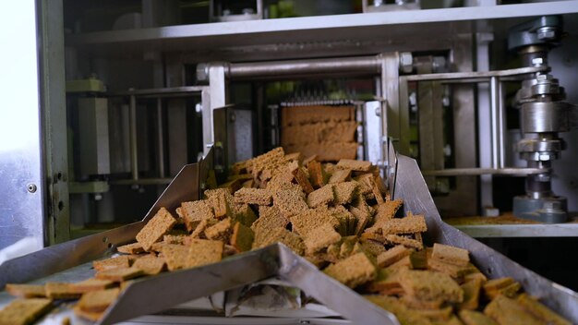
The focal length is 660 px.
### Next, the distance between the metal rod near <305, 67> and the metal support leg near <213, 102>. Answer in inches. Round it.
5

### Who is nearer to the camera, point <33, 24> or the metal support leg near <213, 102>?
point <33, 24>

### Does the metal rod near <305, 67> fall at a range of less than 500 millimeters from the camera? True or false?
false

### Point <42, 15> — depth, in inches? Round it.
30

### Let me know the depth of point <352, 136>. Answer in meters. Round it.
0.91

